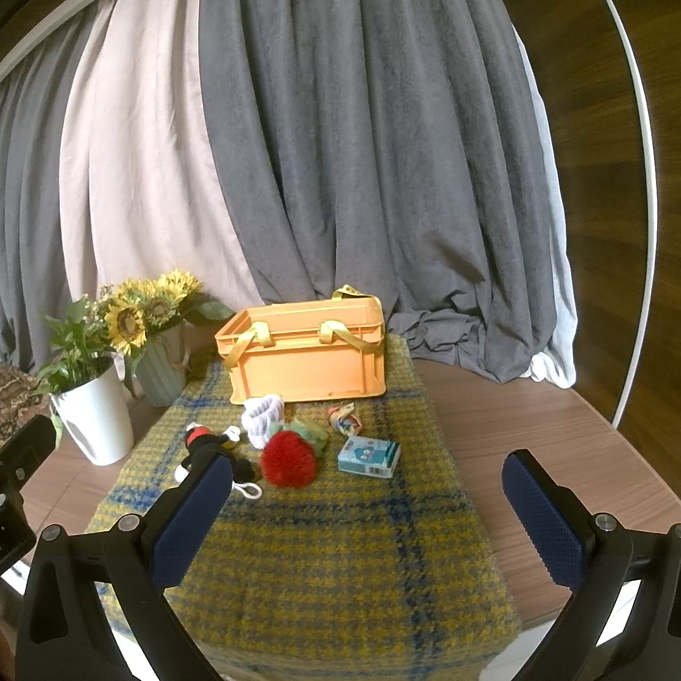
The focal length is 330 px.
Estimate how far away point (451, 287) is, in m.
0.691
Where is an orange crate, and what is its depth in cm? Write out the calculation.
Position in the image: (309, 357)
Edge pixels: (220, 357), (386, 338)
Size in the image = √((386 − 220)² + (357 − 338)²) = 167 px
Physical size ≈ 28.7 cm
Depth = focal length × physical size ÷ size in the image = 330 × 28.7 ÷ 167 = 56.7 cm
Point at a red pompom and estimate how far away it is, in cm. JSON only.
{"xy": [288, 459], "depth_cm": 37.8}
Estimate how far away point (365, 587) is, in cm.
25.4
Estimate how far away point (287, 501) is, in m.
0.366
